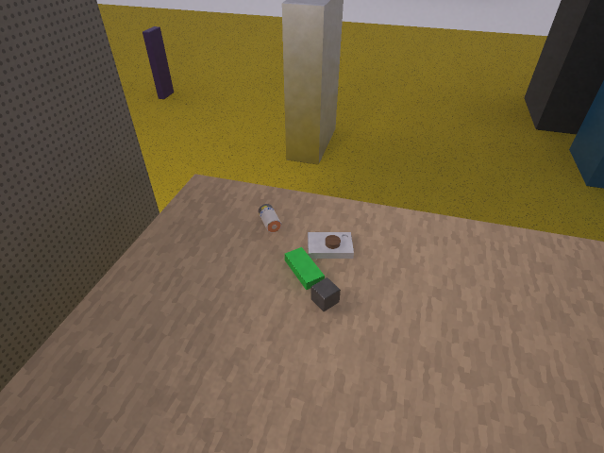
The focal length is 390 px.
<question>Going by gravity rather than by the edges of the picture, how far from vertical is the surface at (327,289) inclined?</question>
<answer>90 deg</answer>
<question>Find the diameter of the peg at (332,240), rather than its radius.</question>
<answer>3 cm</answer>
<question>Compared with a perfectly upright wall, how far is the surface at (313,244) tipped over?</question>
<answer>89 deg</answer>
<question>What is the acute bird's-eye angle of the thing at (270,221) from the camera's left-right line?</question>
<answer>68 deg</answer>
